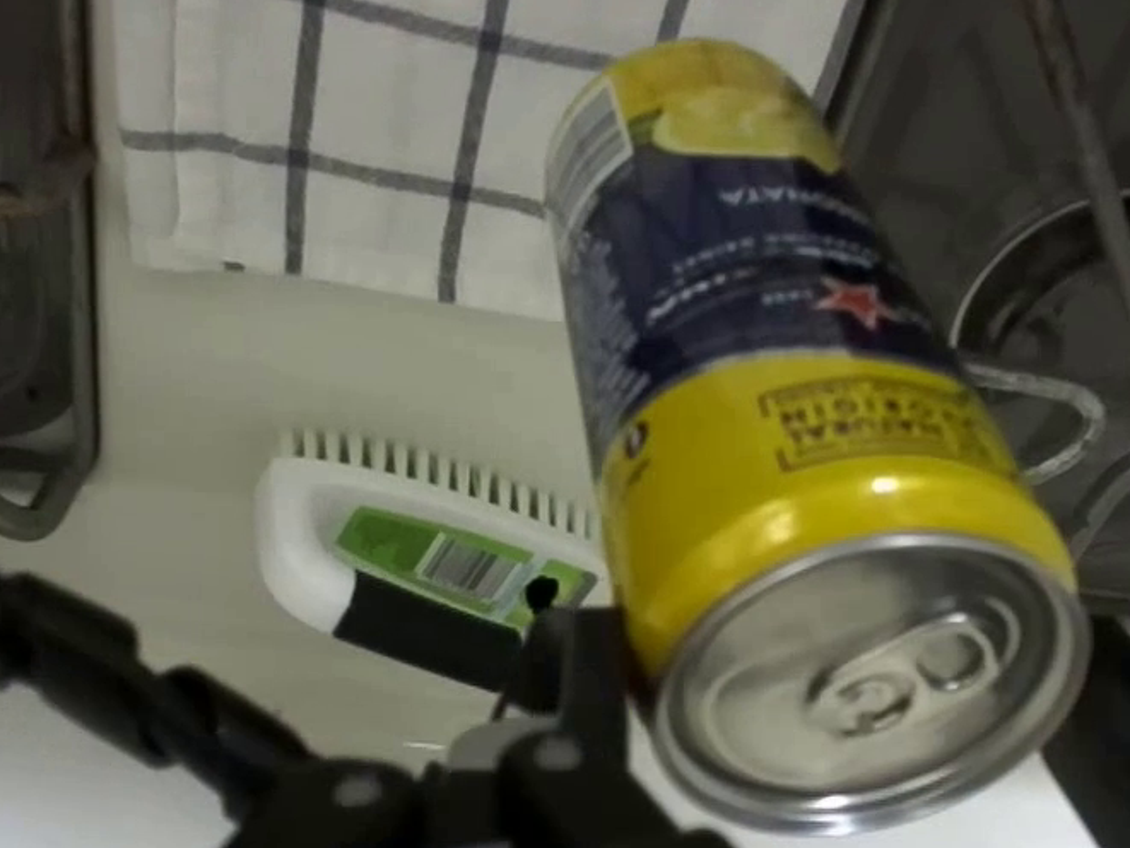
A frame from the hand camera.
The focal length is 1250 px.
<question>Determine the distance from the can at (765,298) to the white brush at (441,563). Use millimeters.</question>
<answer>around 212 mm</answer>
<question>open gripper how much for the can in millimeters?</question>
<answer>around 48 mm</answer>
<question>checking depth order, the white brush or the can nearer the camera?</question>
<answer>the can</answer>
